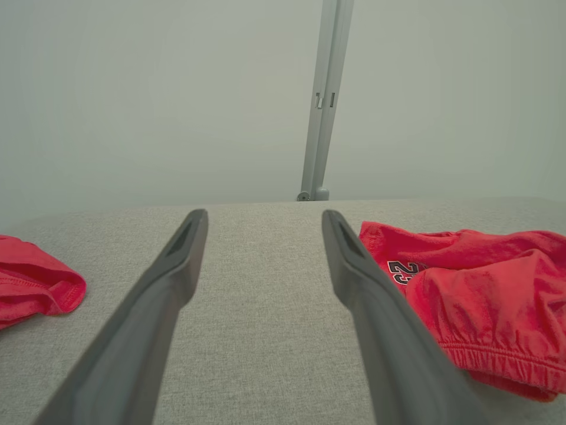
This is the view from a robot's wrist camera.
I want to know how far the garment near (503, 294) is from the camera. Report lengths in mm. 215
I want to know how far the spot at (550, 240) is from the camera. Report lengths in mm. 247
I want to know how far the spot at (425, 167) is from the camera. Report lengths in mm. 870
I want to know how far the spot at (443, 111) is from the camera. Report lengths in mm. 789
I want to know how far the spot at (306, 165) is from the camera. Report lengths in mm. 780
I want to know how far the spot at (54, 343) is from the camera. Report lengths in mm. 228
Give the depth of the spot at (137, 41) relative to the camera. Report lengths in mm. 552
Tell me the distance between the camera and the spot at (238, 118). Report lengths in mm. 676
